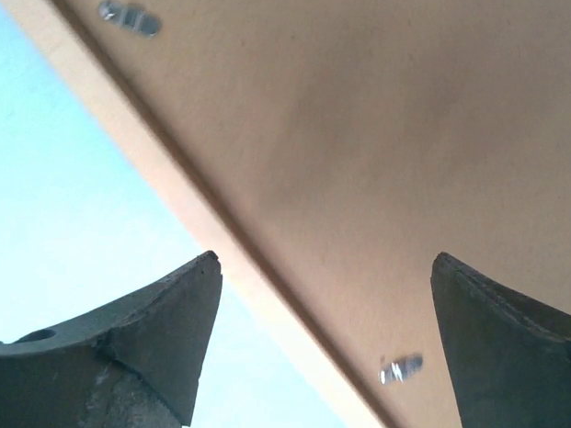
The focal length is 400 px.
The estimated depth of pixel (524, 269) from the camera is 184 mm.
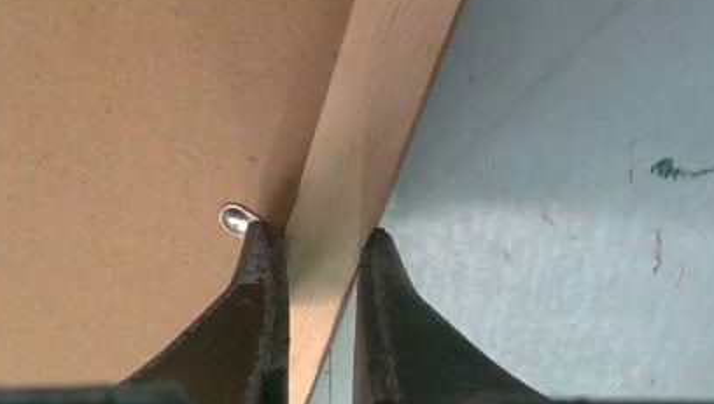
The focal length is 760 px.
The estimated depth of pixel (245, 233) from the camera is 158 mm.
